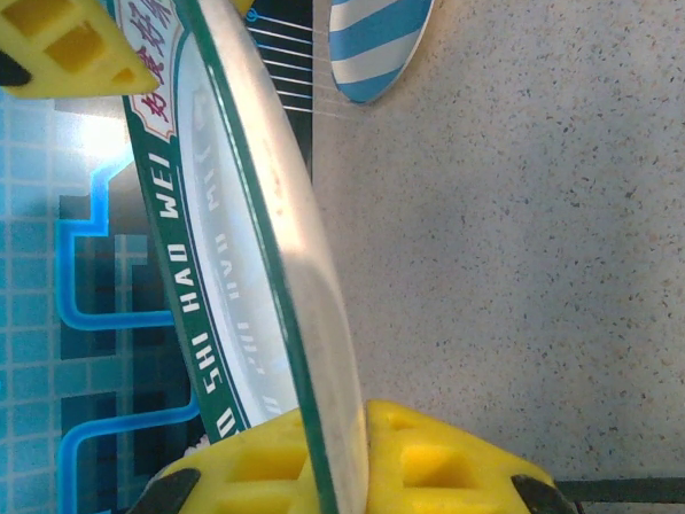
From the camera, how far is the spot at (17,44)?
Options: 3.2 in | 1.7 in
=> 3.2 in
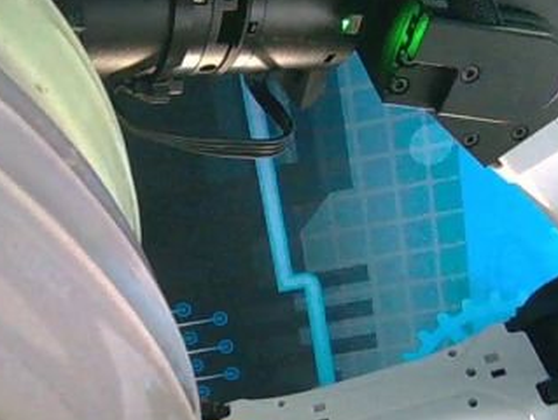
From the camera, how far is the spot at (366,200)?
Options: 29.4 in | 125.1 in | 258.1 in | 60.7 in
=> 29.4 in
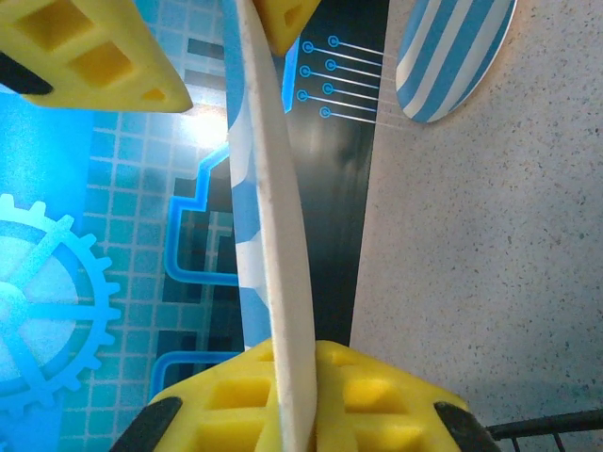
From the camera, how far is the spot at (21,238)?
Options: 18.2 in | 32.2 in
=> 18.2 in
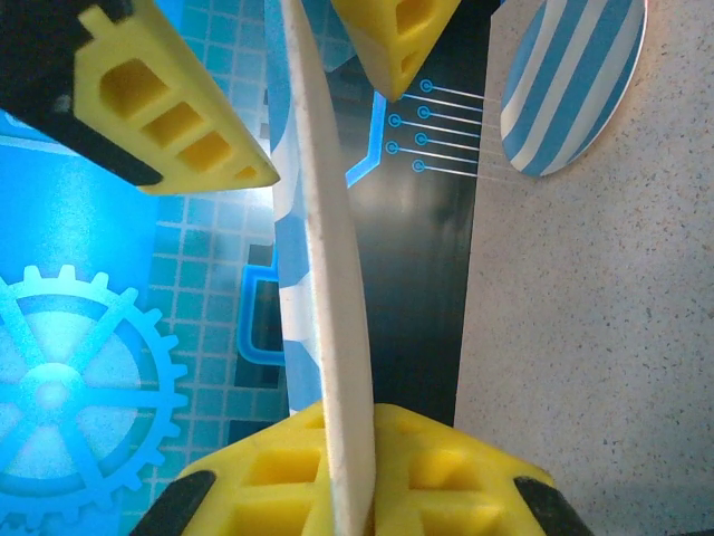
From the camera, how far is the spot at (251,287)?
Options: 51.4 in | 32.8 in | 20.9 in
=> 20.9 in
